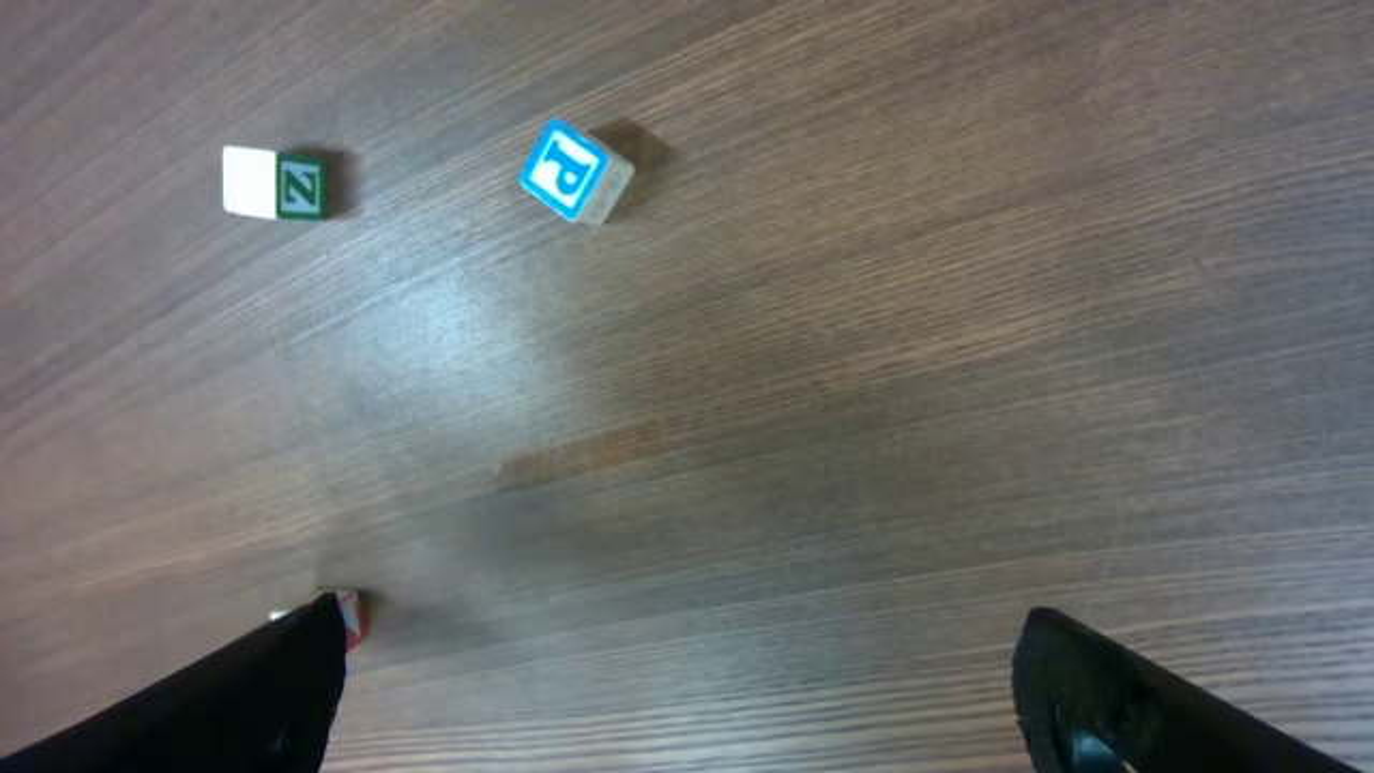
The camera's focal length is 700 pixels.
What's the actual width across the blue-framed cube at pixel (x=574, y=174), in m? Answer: 0.039 meters.
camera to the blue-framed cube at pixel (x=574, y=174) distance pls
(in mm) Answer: 270 millimeters.
